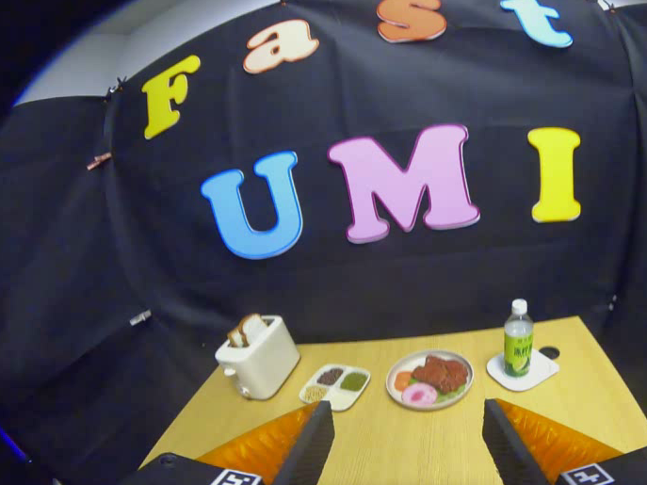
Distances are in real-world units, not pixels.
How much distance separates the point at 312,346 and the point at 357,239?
0.443 meters

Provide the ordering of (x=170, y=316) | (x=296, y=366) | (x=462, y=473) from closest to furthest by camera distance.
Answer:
(x=462, y=473), (x=296, y=366), (x=170, y=316)

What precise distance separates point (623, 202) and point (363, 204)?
79.3cm

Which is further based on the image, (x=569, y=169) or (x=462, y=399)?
(x=569, y=169)

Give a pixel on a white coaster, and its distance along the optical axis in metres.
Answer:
(540, 369), 0.506 metres

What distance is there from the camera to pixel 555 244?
0.699 meters

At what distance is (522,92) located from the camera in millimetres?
616

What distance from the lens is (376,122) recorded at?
761 millimetres

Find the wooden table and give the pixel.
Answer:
(383,463)

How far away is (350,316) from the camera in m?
0.945

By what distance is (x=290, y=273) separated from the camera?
960mm

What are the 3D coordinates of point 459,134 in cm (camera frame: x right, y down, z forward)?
(32.7, -33.8, 70.7)

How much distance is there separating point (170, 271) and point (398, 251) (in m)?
0.870

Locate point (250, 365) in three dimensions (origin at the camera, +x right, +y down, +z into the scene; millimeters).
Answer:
(-202, 339, 709)

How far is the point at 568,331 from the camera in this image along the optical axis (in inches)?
24.31

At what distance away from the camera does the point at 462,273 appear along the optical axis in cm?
80.6

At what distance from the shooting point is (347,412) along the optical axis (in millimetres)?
605

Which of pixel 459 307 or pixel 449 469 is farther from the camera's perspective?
pixel 459 307

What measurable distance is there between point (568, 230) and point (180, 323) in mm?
1462
